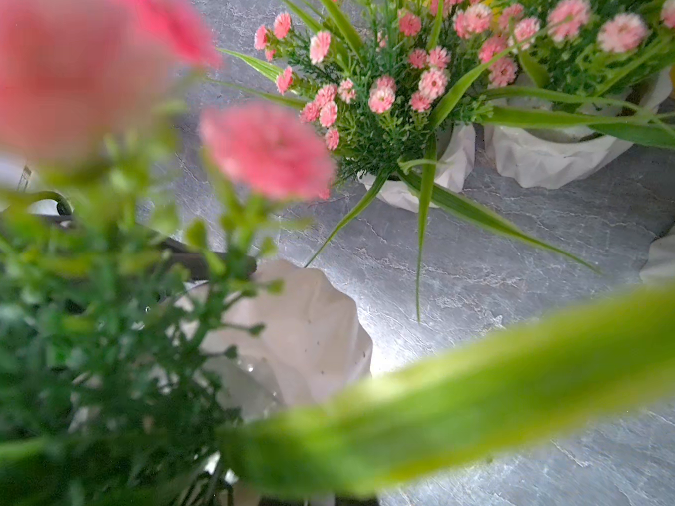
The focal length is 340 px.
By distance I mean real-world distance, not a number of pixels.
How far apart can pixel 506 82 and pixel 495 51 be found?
1.8 cm

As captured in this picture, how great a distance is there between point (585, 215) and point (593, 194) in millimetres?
15

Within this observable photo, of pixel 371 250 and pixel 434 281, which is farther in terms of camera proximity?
pixel 371 250

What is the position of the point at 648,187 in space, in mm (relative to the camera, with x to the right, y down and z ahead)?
(214, -42, 250)

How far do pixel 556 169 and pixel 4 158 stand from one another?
0.871ft

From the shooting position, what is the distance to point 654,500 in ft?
0.809

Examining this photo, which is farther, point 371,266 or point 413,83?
point 371,266

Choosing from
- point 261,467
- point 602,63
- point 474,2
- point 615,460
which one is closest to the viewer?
point 261,467

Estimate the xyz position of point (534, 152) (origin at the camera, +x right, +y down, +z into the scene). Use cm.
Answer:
(11.7, -5.6, 21.2)

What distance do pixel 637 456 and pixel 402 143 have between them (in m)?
0.266

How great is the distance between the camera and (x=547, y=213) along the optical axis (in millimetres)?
271

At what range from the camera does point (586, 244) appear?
0.860 feet

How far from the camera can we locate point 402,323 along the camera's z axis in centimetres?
31.0

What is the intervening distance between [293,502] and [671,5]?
0.558ft

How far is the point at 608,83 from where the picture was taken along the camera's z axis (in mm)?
133

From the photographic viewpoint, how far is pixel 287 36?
0.538 feet

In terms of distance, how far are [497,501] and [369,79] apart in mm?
312

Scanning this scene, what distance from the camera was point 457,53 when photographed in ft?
0.493

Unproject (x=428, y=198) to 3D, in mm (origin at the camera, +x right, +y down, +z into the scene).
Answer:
(47, -27, 183)

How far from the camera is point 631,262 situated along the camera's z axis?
0.252 meters

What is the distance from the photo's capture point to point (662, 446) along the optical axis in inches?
9.65

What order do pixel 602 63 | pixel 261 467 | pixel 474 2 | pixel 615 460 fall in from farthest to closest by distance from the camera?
pixel 615 460, pixel 474 2, pixel 602 63, pixel 261 467
